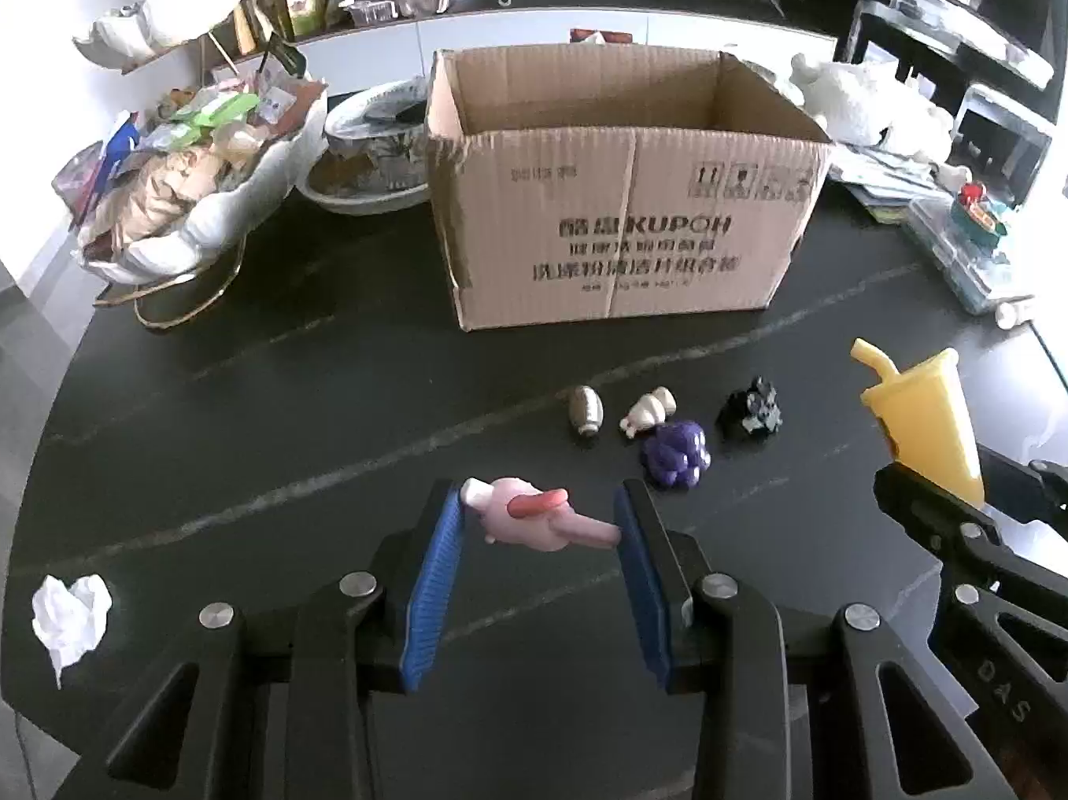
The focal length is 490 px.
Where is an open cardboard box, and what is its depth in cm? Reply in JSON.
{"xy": [615, 191], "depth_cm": 24.6}
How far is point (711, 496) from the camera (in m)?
0.261
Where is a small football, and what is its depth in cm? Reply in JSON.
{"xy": [586, 410], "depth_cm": 28.1}
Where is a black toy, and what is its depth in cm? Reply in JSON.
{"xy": [752, 410], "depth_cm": 27.4}
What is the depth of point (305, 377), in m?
0.318
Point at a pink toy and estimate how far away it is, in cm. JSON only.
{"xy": [526, 517], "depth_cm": 11.8}
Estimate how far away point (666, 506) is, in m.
0.258
